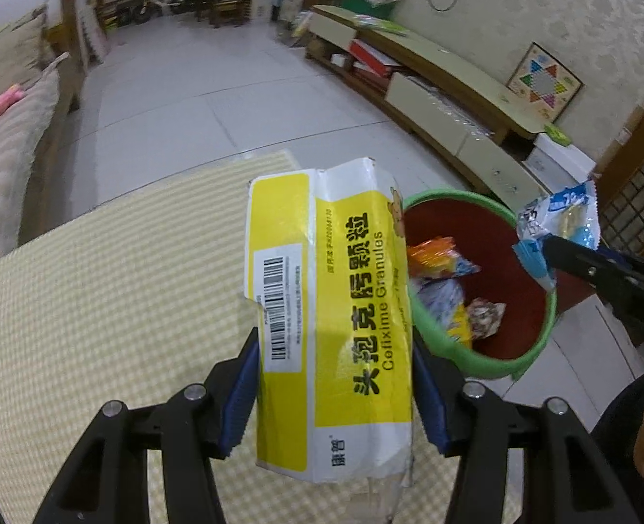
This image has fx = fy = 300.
Okay, how far behind the spot at (254, 439) does the low tv cabinet at (440, 83) sit in centimetres? Tell me briefly.
82.5 cm farther.
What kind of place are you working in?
I'm in a living room with a pale tiled floor.
distance from camera to the checked table at (110, 302) in centimetres? Tell me briefly.
Around 24.2 cm.
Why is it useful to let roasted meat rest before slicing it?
It helps keep the juices in.
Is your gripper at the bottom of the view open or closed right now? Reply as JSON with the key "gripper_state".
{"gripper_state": "closed around an object"}
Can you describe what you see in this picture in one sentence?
My black gripper is holding a crushed yellow and white medicine box over a checked surface in a home, with a green-rimmed bin of wrappers behind it and another arm holding a blue and white wrapper.
